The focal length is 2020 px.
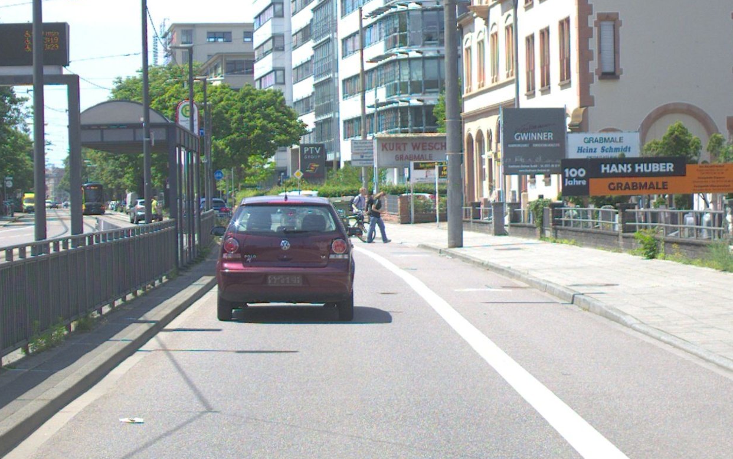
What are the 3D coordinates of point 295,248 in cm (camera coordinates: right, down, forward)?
(-80, 21, 2280)

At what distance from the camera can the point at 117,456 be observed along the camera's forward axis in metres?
11.1

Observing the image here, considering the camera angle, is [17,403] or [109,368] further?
[109,368]

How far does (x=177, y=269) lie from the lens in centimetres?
3108

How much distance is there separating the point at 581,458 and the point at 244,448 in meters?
1.91

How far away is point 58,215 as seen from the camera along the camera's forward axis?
19263mm

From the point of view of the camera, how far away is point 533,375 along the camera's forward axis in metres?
16.5

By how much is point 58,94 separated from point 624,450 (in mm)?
9290

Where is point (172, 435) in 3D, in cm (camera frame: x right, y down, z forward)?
(-117, 123, 1219)

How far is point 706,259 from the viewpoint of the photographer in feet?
118

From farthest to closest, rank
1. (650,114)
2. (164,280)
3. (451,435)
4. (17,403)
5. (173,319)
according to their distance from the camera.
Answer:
(650,114), (164,280), (173,319), (17,403), (451,435)

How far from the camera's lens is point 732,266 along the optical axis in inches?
1319

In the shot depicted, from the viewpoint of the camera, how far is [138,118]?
34612 millimetres

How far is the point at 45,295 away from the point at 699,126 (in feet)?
133

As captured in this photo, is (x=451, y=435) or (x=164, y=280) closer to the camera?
(x=451, y=435)

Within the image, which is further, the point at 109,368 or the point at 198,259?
the point at 198,259

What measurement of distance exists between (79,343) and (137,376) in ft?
7.77

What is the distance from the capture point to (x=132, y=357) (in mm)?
17751

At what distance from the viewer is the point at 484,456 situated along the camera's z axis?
11.4m

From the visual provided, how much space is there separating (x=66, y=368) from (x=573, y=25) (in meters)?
57.2

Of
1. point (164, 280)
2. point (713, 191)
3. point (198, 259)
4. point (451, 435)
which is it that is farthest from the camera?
point (713, 191)

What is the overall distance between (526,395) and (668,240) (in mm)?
24948

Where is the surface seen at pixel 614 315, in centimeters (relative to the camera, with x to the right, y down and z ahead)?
(308, 106, 2523)
